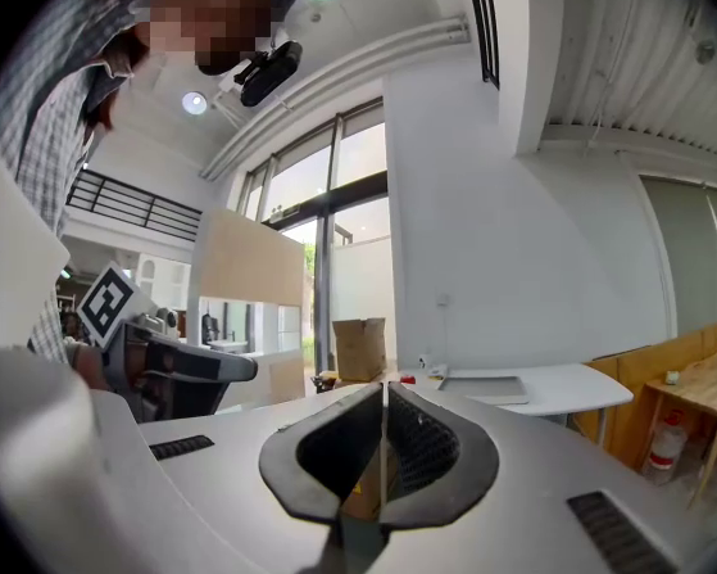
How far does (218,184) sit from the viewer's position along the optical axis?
408.9 cm

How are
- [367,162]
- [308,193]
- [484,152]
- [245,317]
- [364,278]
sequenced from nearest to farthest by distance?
[484,152], [364,278], [367,162], [308,193], [245,317]

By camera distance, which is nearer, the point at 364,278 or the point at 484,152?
the point at 484,152

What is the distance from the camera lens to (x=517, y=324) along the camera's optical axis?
99.7 cm

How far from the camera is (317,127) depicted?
288.6cm

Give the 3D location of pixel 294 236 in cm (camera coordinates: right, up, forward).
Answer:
(-94.5, 72.8, 277.0)

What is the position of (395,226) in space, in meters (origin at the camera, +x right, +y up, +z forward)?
(0.299, 0.497, 1.531)

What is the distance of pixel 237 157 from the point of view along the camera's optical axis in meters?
3.528

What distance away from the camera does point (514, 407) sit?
483 millimetres

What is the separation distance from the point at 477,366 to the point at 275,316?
1673 mm

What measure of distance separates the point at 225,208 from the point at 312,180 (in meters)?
1.794

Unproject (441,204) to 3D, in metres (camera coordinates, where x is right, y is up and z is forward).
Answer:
(0.635, 0.646, 1.354)

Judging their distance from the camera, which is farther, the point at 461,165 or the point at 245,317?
the point at 245,317

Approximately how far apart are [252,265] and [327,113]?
2971mm

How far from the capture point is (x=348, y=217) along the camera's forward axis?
226.4 centimetres

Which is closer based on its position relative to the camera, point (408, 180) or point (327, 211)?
point (408, 180)

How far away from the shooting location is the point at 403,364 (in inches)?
53.89

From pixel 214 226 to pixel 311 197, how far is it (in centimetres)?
168.8

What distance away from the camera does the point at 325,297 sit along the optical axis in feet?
7.025

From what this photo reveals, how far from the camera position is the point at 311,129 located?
2.930 meters

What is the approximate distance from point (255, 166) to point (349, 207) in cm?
314.5

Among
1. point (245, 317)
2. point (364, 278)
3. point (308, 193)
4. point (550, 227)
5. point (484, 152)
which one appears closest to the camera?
point (550, 227)

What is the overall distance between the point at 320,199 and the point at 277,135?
2095 mm
